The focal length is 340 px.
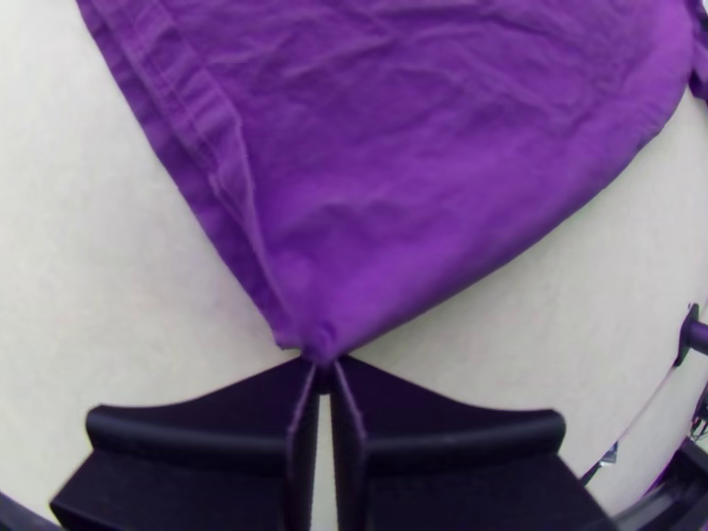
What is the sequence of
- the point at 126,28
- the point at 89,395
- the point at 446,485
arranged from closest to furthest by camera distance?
the point at 446,485, the point at 126,28, the point at 89,395

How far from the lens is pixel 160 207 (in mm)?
101

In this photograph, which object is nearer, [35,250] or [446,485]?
[446,485]

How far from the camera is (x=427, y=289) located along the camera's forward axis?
114 millimetres

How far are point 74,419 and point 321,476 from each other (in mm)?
120

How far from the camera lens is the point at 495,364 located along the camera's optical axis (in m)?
0.143

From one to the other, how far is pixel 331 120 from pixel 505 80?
0.078 meters

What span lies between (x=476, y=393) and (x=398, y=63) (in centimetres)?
14.3

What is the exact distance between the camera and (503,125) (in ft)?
0.390

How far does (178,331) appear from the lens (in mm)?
110

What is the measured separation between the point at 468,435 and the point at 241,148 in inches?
3.84

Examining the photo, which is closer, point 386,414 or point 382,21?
point 386,414

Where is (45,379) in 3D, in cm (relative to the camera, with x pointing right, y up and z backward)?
(-13.6, -5.1, -9.8)

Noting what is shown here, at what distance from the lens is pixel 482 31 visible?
0.111 meters

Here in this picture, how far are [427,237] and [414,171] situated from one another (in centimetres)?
2.3

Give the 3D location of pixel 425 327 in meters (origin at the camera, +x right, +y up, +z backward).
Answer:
(0.028, -0.024, -0.131)

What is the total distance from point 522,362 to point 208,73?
180mm

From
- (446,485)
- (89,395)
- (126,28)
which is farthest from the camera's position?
(89,395)

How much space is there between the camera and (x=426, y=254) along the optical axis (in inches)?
4.48

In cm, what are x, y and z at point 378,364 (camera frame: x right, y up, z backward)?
(1.0, -3.8, -12.9)

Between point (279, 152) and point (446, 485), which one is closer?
point (446, 485)

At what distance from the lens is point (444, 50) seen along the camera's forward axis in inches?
4.29

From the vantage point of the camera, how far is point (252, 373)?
4.65 inches
